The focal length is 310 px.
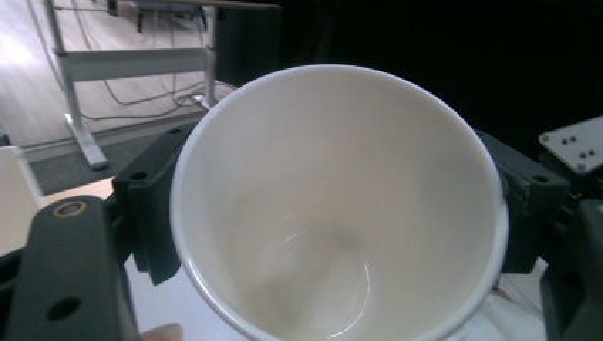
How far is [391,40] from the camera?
4.179ft

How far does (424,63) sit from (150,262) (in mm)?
1259

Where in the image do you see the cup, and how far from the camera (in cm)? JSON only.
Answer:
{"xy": [334, 206], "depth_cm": 13.2}

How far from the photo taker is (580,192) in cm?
29.1

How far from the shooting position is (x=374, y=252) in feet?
0.402

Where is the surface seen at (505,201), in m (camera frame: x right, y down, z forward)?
(0.050, 0.007, 0.075)

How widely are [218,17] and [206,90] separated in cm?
44.3

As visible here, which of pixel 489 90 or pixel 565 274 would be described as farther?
pixel 489 90

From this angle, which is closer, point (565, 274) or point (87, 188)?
point (565, 274)

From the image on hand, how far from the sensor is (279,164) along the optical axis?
115mm

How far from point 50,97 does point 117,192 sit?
225.6 cm

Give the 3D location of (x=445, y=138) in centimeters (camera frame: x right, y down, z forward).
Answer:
(4.3, -1.0, 9.1)

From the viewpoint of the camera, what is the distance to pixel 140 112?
184.4cm

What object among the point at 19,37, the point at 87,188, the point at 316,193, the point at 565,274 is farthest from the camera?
the point at 19,37

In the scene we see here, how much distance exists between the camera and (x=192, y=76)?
2432 mm

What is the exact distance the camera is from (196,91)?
87.65 inches

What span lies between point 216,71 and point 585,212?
7.644 feet

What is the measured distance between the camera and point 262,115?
0.331ft
